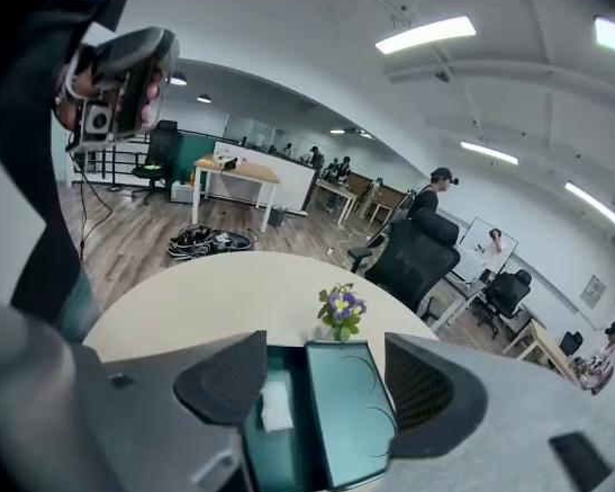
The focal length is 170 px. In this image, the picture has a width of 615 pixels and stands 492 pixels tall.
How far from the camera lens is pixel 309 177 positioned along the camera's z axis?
3.359 metres

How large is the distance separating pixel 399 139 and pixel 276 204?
3.363 meters

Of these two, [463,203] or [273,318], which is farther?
[463,203]

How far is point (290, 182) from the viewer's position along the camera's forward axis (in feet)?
10.778

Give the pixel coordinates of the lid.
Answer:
(349, 412)

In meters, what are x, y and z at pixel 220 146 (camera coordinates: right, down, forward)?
(-1.441, -1.625, 2.456)

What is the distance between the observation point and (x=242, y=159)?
2605 mm

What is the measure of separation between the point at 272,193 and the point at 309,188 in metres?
1.470

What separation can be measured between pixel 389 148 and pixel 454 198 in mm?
2305

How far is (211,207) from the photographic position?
2611mm

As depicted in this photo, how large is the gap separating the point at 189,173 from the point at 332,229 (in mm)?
2973

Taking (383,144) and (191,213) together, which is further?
(383,144)

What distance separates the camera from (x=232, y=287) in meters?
0.470

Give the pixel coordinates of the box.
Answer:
(281,458)

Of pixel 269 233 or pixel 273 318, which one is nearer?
pixel 273 318

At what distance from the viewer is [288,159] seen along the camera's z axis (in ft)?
9.873

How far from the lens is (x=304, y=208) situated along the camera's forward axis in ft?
12.315

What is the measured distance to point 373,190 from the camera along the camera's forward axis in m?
5.729

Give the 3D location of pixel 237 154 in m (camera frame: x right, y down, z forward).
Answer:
(-1.194, -1.540, 2.621)
